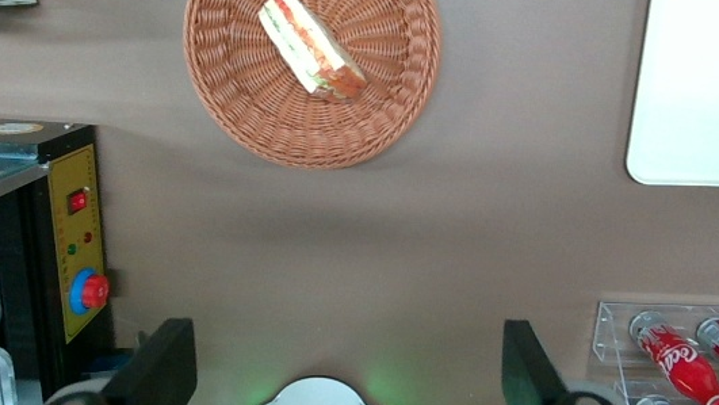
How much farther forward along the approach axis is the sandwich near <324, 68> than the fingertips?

39.0 centimetres

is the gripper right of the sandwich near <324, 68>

yes

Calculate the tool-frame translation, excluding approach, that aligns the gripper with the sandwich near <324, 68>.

left: 5.5 centimetres / up: 8.2 centimetres

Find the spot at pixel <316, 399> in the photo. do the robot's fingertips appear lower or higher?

higher

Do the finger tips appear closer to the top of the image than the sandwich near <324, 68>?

no

